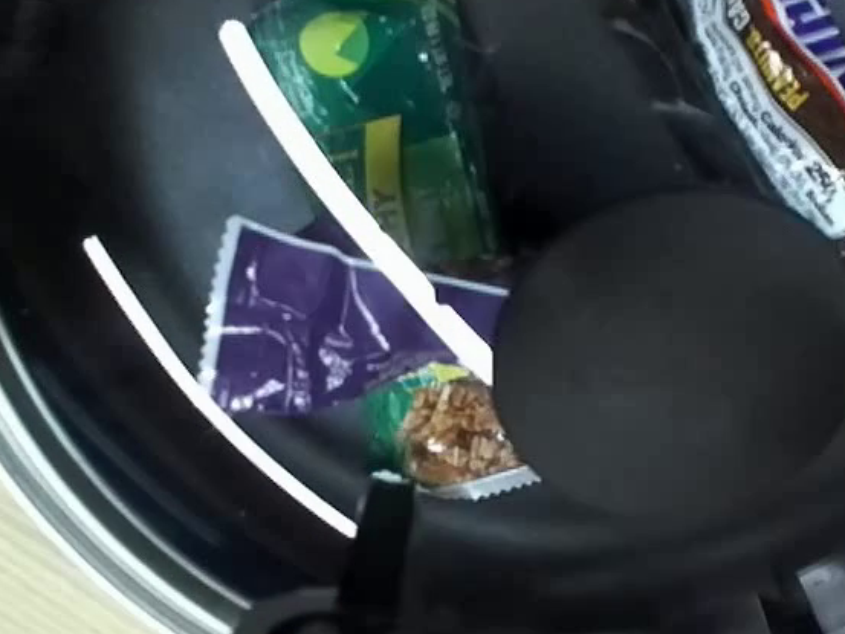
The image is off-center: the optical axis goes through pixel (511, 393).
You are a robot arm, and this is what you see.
Hey, could you tell me where the purple wrapper sits relative to the gripper camera? Give me x, y, z in cm, with the axes defined as x right, y down, z forward. [-4.0, -1.3, 22.8]
Give the position of the lid in the camera frame (x right, y down, z forward), in cm. [-4.8, -5.3, 25.5]
